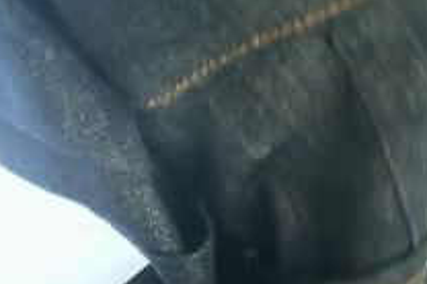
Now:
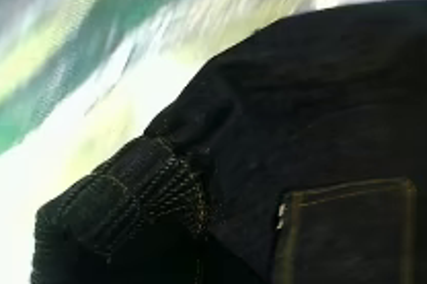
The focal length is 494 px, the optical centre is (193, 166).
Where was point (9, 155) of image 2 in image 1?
out of view
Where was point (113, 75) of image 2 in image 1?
out of view
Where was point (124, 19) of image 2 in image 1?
out of view
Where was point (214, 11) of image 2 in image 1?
out of view
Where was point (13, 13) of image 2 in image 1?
out of view
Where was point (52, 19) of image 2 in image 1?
out of view
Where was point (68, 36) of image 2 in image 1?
out of view
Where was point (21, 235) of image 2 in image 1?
out of view
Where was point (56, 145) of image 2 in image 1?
out of view
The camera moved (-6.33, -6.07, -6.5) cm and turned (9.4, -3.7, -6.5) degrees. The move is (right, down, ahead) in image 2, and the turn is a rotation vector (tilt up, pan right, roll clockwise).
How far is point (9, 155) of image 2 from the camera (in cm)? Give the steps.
Same point in image 1: out of view, so can't triangulate
Depth ≈ 19.1 cm
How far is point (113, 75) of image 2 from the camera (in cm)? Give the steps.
Same point in image 1: out of view, so can't triangulate
Depth ≈ 21.3 cm
